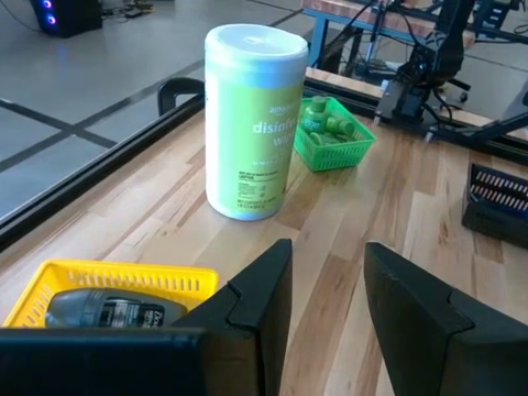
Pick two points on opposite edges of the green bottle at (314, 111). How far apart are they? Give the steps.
Physical size ≈ 5.4 cm
Endpoints: (314, 97), (314, 132)
Size in the image = 132 - 97 = 35 px
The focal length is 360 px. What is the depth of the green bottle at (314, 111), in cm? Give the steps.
Distance from the camera = focal length · physical size / size in the image = 360 · 5.4 / 35 = 55.5 cm
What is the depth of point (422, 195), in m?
0.57
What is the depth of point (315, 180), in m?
0.56
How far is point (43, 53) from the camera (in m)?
2.79
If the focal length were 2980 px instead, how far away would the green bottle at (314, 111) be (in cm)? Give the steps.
Distance from the camera = focal length · physical size / size in the image = 2980 · 5.4 / 35 = 459.8 cm
